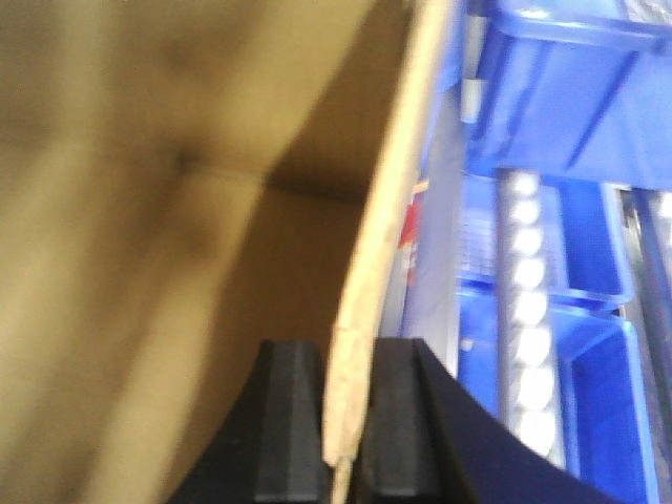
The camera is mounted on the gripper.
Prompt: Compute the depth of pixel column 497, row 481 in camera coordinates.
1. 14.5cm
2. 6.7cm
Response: 2

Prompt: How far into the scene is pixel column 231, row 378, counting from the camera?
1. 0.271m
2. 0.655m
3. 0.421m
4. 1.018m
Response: 1

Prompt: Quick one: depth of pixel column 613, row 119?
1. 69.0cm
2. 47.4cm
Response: 2

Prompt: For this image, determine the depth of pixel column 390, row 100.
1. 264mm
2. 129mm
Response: 1

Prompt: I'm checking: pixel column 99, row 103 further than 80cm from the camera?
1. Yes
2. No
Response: 2

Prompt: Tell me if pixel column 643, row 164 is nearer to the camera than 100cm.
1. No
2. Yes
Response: 2

